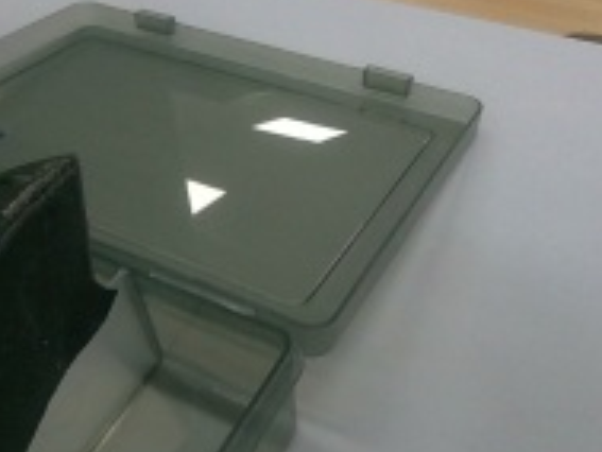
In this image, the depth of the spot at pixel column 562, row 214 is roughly 9 in.
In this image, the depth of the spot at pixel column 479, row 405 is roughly 7 in.
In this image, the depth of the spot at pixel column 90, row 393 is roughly 7 in.
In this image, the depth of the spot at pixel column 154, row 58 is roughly 12 in.
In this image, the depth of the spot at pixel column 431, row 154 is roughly 10 in.
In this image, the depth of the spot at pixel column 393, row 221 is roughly 9 in.
